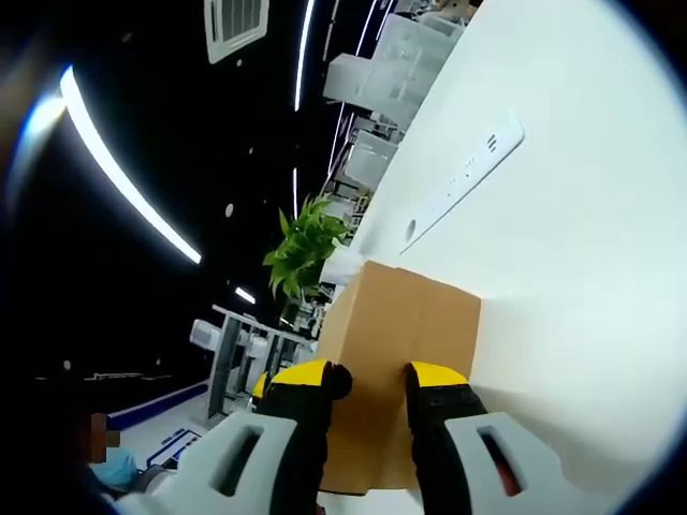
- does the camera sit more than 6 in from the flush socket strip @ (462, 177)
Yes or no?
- Yes
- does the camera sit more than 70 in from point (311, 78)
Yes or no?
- Yes
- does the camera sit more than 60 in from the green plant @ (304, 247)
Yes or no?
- No
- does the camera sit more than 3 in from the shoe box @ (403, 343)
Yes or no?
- Yes
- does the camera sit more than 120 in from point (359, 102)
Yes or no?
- Yes
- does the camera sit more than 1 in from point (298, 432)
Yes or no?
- Yes
